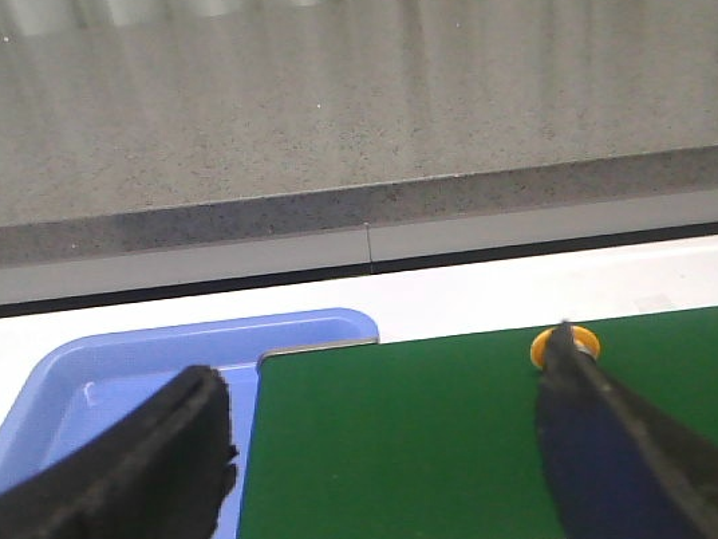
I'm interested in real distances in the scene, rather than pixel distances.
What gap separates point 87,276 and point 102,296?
0.085 ft

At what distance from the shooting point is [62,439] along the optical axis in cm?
49.0

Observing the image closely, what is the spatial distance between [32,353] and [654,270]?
543mm

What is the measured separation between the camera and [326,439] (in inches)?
14.67

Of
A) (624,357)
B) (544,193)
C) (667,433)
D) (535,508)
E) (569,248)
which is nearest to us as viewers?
(667,433)

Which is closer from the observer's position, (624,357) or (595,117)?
(624,357)

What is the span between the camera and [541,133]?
611mm

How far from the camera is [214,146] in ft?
2.173

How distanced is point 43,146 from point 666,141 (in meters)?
0.612

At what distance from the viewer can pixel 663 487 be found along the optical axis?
0.256 feet

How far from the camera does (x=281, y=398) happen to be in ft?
1.310

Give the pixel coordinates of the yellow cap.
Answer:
[539,349]

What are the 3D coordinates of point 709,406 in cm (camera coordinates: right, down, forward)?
(19.1, 7.5, 35.9)

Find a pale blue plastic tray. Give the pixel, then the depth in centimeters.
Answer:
(115, 388), 52.7 centimeters

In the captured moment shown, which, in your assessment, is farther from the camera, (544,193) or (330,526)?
(544,193)

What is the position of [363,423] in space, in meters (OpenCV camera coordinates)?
(0.003, 0.087, 0.378)

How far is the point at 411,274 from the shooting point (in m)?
0.612

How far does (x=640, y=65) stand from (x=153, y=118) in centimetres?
54.6

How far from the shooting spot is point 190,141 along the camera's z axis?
0.678 metres
